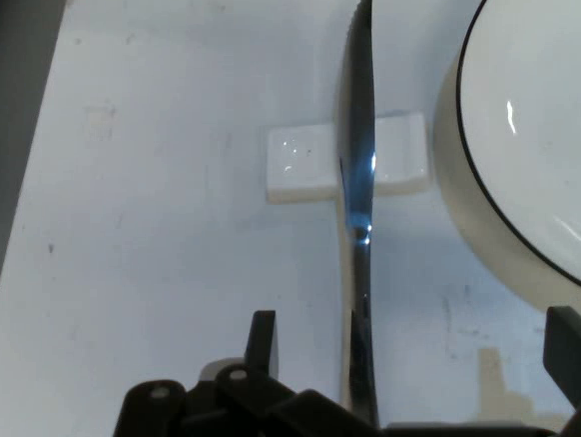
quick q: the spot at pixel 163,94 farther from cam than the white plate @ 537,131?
yep
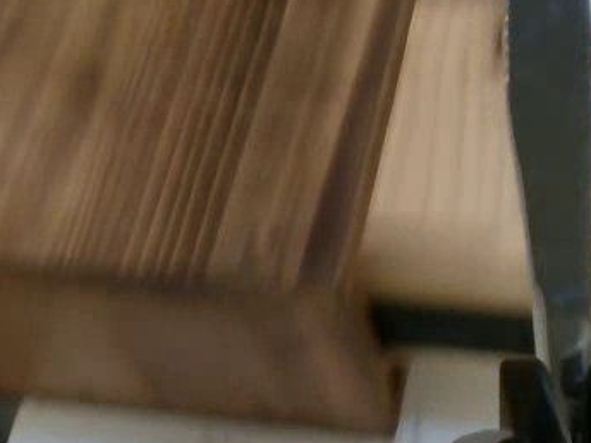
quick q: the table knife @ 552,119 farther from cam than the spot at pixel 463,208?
nope
